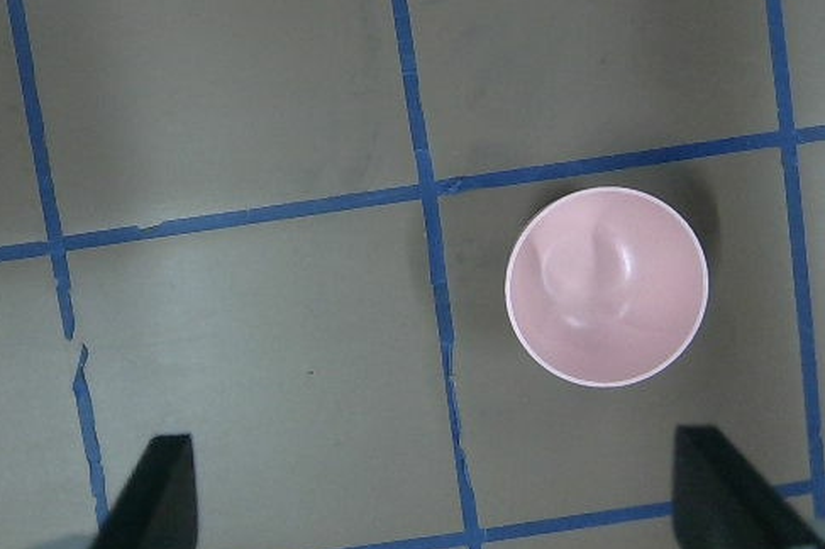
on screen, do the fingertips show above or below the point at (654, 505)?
In the picture, the fingertips are above the point at (654, 505).
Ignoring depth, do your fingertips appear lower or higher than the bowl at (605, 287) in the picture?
In the picture, the fingertips appear lower than the bowl at (605, 287).
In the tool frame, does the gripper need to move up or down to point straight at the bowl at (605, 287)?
The gripper should go down.
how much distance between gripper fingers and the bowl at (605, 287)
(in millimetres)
380 millimetres away.
